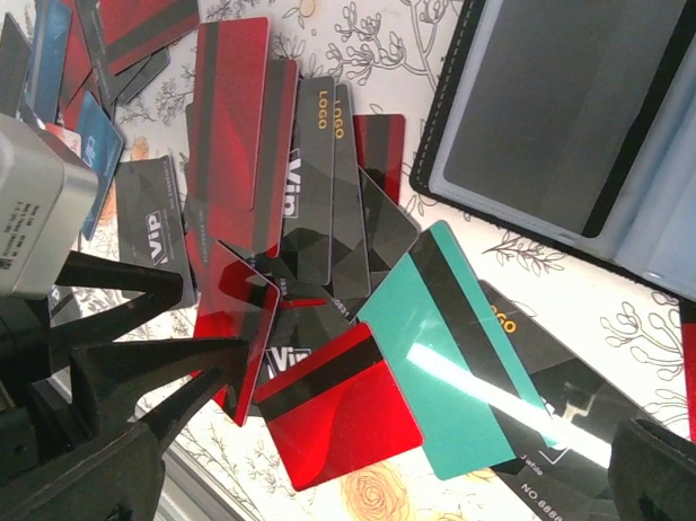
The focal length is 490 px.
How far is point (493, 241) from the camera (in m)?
0.166
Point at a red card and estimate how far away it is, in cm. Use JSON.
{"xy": [333, 406], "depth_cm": 21.4}
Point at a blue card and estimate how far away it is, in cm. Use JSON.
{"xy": [104, 141], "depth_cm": 30.3}
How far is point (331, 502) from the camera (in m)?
0.223
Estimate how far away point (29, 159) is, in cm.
12.2
